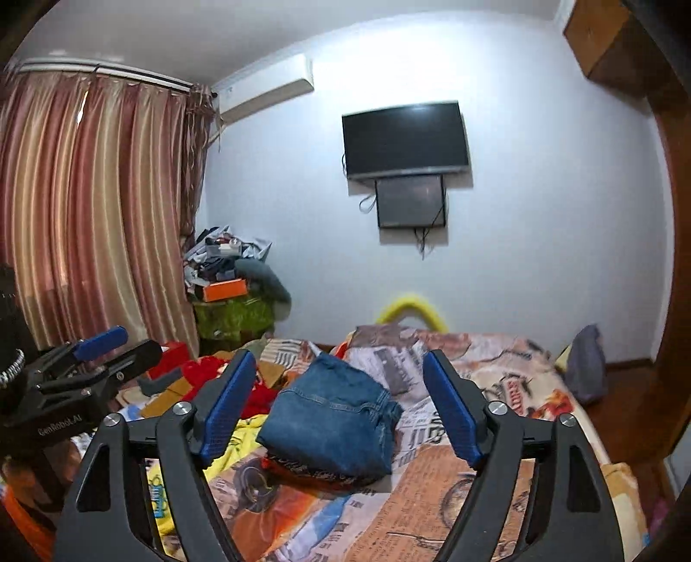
[request] Depth-wise, point [356, 301] or point [451, 304]: which comes first? Reply in plain English.
[reply] point [451, 304]
[request] Next, the distance between point [531, 293] and point [345, 305]. Reply in plain English.
[reply] 4ft
[request] What's the depth of point [345, 305] in this frame? Reply in plain English.
[reply] It's about 6ft away.
[request] Please tell me the depth of point [292, 360] as seen from the camera. Reply in plain English.
[reply] I'd say 4ft.
[request] For this image, determine the depth of point [337, 272]. Reply in plain English.
[reply] Around 6ft.
[request] How much distance lies between point [356, 301] and point [292, 360], point to point? Reply in plain English.
[reply] 2ft
[request] Point [451, 304] and point [135, 335]: distance? Reply in plain English.
[reply] I'd say 6ft.
